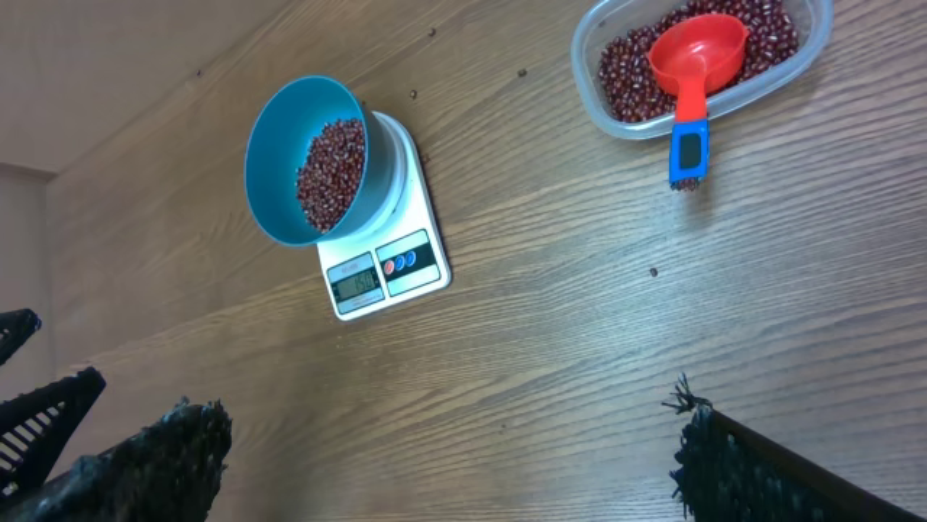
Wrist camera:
**Question:** The scoop located at (697, 51), relative to the gripper: left side or right side?
**Answer:** right

**Question:** How much does the wrist need to advance for the fingertips to be even with the white scale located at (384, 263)? [metres] Roughly is fine.
**Answer:** 0.39 m

**Question:** At what distance from the camera does the scoop located at (697, 51) appear? [metres] Roughly is fine.
**Answer:** 0.36 m

**Question:** what's the side-to-side gap from the fingers to the white scale
[metres] Roughly is fine.
**Answer:** left by 0.08 m

**Question:** Find the gripper-frame vertical offset from the pointing axis to the scoop located at (697, 51). [metres] Roughly is fine.
**Answer:** up by 0.07 m

